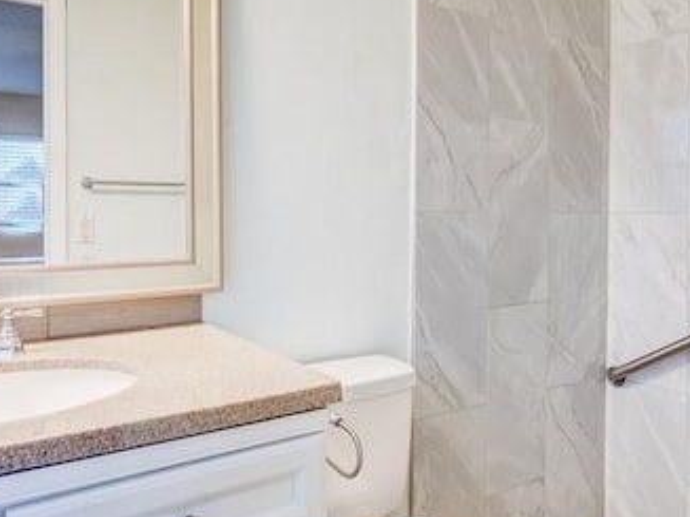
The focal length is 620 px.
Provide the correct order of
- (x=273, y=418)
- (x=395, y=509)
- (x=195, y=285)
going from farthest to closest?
1. (x=395, y=509)
2. (x=195, y=285)
3. (x=273, y=418)

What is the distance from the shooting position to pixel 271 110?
1.47 meters

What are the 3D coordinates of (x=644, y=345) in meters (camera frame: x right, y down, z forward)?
(1.00, 0.28, 2.18)

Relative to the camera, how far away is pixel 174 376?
1013 millimetres

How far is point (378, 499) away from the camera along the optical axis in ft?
5.07

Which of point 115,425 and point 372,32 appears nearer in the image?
point 115,425

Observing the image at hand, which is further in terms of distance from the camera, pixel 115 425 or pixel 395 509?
pixel 395 509

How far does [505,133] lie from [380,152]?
467 mm

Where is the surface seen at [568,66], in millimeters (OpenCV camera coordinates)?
(737, -643, 2057)

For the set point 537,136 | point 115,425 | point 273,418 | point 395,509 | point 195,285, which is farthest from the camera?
point 537,136

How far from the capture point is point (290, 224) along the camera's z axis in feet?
5.03

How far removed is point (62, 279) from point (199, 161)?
39cm

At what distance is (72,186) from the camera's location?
4.06 ft

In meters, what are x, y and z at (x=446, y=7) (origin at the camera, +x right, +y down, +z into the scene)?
(0.29, -0.72, 1.73)

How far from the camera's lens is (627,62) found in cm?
215

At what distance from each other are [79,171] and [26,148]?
4.3 inches

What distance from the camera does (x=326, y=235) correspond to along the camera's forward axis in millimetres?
1592

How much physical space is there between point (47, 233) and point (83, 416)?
21.6 inches

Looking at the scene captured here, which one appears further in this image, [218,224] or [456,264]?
[456,264]

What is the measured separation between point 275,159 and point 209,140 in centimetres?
18

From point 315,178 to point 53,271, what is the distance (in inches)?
25.9

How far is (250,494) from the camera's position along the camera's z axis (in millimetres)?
932

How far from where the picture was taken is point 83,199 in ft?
4.11
